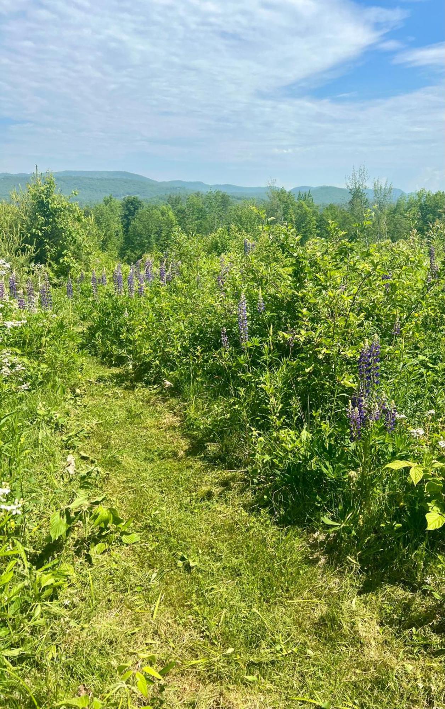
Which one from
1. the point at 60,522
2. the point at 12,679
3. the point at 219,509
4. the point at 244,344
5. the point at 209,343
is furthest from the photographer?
the point at 209,343

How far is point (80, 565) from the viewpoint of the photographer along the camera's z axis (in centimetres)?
288

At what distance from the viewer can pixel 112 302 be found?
314 inches

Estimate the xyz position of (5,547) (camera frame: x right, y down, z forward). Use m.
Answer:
(-1.25, 1.11, 2.43)

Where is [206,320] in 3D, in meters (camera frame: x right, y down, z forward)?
(-0.23, -0.49, 6.09)

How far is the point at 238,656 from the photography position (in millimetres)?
2324

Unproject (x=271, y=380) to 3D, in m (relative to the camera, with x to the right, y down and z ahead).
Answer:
(0.48, 0.26, 4.16)

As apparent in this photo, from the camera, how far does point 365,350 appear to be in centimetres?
321

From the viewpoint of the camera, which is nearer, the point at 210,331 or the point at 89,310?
the point at 210,331

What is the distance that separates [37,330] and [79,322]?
2.47 m

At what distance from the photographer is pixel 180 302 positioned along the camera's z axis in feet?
22.7

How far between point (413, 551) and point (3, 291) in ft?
22.8

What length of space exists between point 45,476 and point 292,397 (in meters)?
2.41

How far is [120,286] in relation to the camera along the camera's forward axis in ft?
28.3

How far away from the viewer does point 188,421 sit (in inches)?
192

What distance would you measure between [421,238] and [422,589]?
10.3m

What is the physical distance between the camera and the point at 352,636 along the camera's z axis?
7.88 feet

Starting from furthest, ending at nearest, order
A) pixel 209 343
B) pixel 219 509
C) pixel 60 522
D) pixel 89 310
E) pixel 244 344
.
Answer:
pixel 89 310, pixel 209 343, pixel 244 344, pixel 219 509, pixel 60 522

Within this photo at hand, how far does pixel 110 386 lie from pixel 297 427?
317 centimetres

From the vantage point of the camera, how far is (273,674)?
88.0 inches

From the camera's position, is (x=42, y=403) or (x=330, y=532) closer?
(x=330, y=532)

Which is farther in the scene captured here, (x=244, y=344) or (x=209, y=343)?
(x=209, y=343)

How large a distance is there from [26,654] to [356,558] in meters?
2.05
